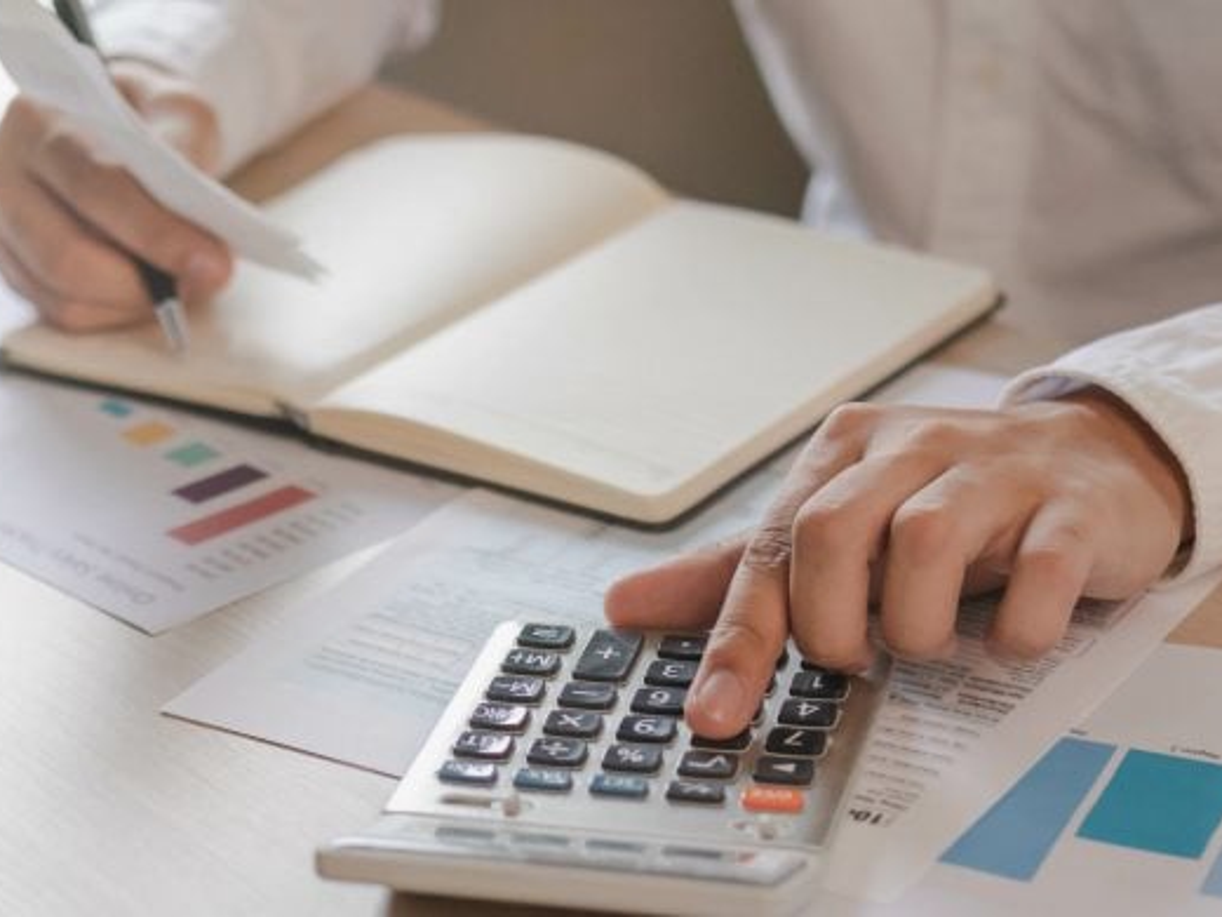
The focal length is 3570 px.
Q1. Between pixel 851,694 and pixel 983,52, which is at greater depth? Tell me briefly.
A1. That would be pixel 983,52.

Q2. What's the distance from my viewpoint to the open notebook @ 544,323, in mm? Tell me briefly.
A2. The depth is 1092mm.

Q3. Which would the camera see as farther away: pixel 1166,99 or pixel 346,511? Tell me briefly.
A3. Pixel 1166,99 lies farther out.

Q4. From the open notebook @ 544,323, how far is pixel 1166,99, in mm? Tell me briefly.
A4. I'd say 282mm.

